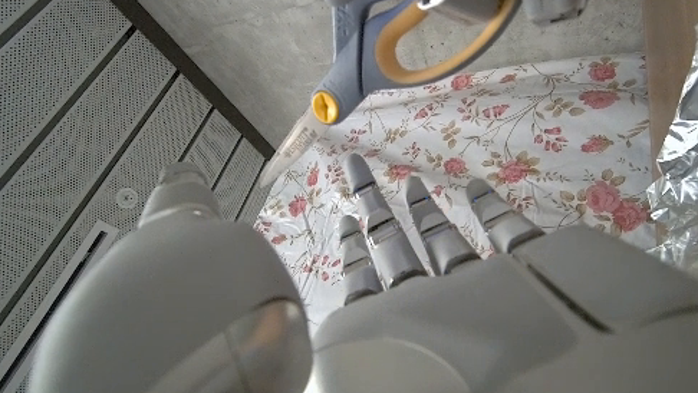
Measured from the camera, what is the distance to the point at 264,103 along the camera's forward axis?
1.524 meters

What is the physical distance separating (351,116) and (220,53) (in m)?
0.695

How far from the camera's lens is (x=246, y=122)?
168.5 cm

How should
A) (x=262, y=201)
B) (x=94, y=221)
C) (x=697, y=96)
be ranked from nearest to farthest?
(x=697, y=96) → (x=94, y=221) → (x=262, y=201)

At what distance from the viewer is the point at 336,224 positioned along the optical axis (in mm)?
786

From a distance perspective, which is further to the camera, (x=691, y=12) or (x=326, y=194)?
(x=326, y=194)

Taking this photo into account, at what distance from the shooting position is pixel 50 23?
1.064 metres

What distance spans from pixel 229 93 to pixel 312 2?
2.434ft

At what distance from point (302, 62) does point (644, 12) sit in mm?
984

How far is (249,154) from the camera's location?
1.730m

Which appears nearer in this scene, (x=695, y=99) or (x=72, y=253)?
(x=695, y=99)

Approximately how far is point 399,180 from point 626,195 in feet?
1.410

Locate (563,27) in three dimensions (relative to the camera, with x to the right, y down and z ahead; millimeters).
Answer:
(535, -385, 770)

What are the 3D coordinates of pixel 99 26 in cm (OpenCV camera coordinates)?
(-87.1, -54.9, 116.3)

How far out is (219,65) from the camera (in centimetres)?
139.6

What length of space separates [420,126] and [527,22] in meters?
0.360

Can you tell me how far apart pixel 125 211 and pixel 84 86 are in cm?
41.6

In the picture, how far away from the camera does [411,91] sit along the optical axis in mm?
953

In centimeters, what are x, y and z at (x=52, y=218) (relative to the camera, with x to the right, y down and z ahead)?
(-95.4, 6.6, 107.4)

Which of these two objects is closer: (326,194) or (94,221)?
(326,194)

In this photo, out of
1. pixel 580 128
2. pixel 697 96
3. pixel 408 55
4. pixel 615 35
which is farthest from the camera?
pixel 408 55

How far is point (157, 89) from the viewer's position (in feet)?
4.334

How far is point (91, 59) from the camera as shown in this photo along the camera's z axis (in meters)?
1.147
